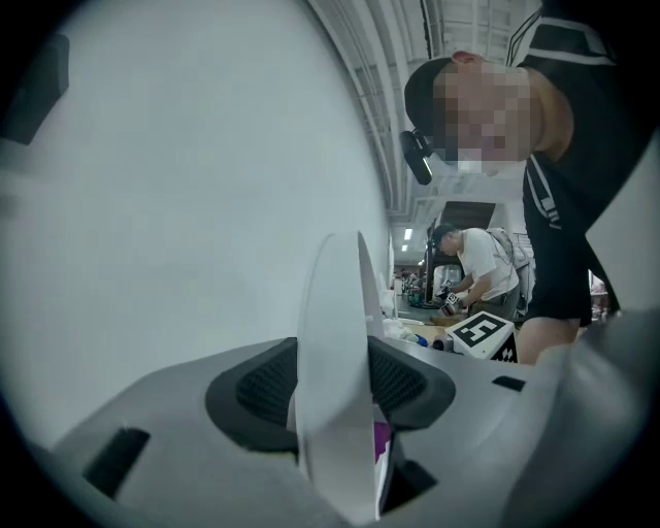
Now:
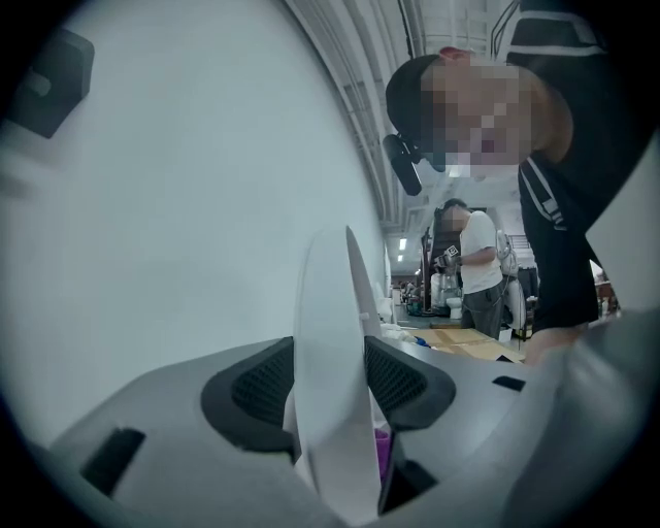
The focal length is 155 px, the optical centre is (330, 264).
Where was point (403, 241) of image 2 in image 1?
[409, 231]
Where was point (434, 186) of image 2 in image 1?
[445, 177]
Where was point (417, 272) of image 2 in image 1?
[420, 263]
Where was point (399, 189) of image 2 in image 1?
[408, 177]
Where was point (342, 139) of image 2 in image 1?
[352, 124]
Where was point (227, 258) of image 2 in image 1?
[227, 257]
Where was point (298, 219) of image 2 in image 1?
[303, 210]
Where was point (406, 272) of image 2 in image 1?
[410, 262]
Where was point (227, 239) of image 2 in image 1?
[227, 237]
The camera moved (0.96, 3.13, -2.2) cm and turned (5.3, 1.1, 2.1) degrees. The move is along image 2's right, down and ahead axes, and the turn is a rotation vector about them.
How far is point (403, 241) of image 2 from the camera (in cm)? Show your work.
Match in image 1: (409, 231)
Lens distortion: small
Without the rotation = (409, 231) rotated by (-5.3, -1.1, -2.1) degrees = (403, 243)
Disparity in y = 243 - 241 = 2 px, too small to triangulate
Estimated depth ~ 457.2 cm
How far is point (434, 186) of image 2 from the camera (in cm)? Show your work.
Match in image 1: (445, 177)
Lens distortion: too large to triangulate
Estimated depth ~ 226.5 cm
